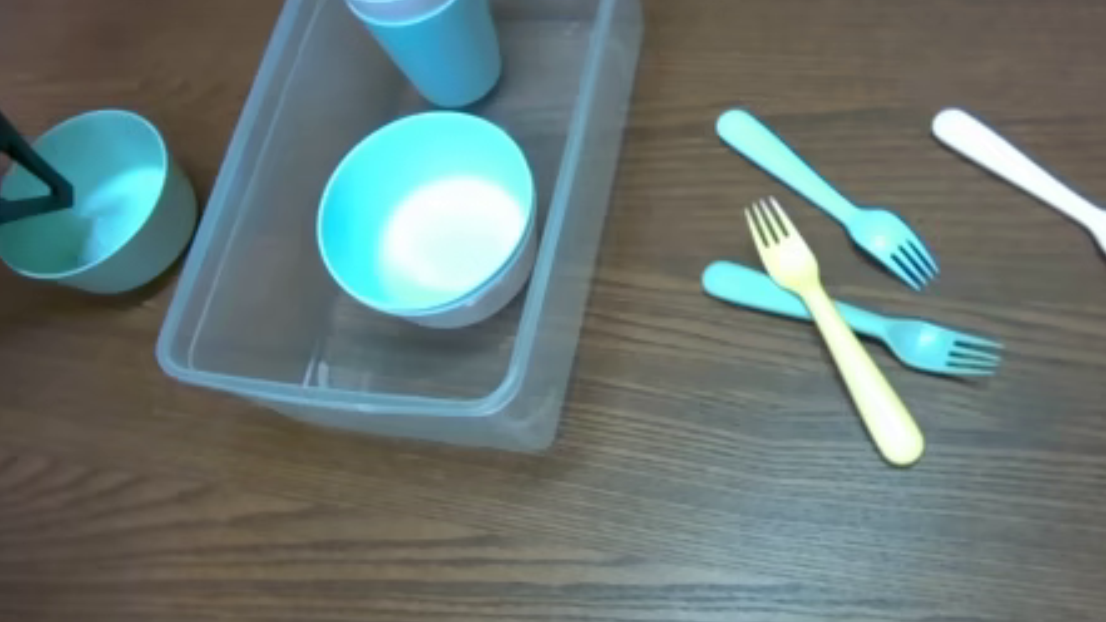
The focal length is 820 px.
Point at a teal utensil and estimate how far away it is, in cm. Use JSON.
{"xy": [886, 237], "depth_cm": 43.4}
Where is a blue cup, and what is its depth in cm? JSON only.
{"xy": [435, 28], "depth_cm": 44.8}
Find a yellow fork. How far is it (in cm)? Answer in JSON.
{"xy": [786, 252], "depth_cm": 43.8}
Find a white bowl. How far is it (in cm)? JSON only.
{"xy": [427, 201], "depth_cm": 48.2}
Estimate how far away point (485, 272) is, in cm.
46.0
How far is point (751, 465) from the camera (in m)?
0.419
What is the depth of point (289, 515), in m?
0.455
